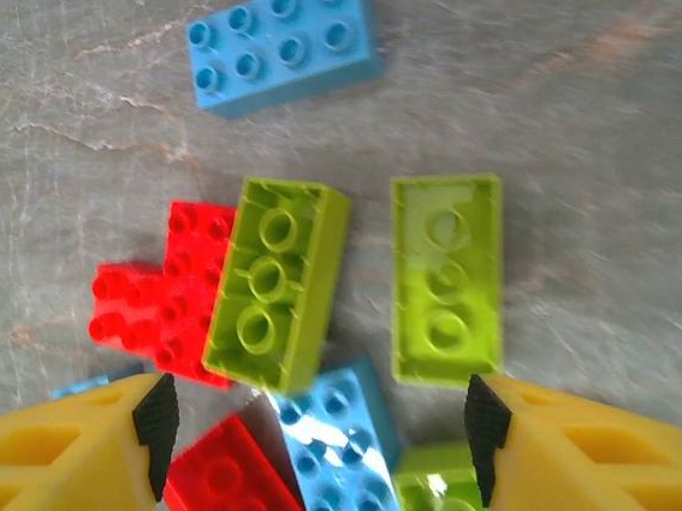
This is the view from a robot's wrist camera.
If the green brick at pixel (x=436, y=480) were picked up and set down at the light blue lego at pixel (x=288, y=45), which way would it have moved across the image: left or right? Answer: left
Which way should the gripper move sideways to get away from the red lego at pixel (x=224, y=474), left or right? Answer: right
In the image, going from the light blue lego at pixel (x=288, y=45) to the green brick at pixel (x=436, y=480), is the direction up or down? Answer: down
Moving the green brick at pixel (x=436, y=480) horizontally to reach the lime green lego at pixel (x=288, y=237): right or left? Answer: left
